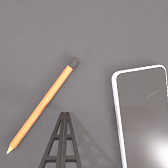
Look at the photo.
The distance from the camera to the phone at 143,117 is 150 mm.
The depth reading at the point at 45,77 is 127 mm.
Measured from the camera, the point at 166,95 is 155 mm away.
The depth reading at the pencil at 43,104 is 122 mm.
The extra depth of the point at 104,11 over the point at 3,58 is 22 mm.
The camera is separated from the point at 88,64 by 138 mm.
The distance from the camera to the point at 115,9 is 141 mm.
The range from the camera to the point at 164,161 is 161 mm.
